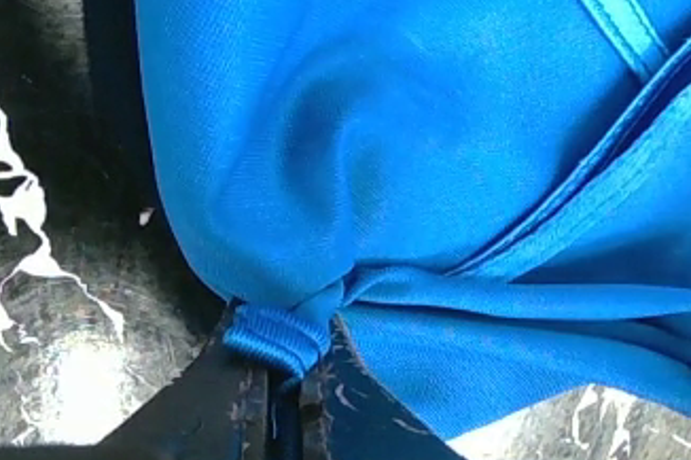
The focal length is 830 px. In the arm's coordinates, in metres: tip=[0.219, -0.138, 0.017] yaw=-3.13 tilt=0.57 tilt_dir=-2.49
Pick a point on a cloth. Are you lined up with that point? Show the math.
Cloth: pixel (558, 7)
Spot straight below the gripper: (270, 285)
Gap right in the image ~ 0.058 m
Gap up in the image ~ 0.047 m
Image right, in the arm's axes = (cos(yaw), sin(yaw)) = (cos(-3.13), sin(-3.13)) = (-1.000, -0.012)
Image up, in the arm's axes = (-sin(yaw), cos(yaw)) = (0.012, -1.000)
Move = gap right * image right + gap up * image up = 0.058 * (-1.000, -0.012) + 0.047 * (0.012, -1.000) = (-0.057, -0.048) m
Target = tip + move = (0.219, -0.138) + (-0.057, -0.048) = (0.162, -0.186) m
Length of the move = sqrt((-0.057)**2 + (-0.048)**2) = 0.075 m
Lined up (within 0.02 m)? 0.075 >= 0.02, so no
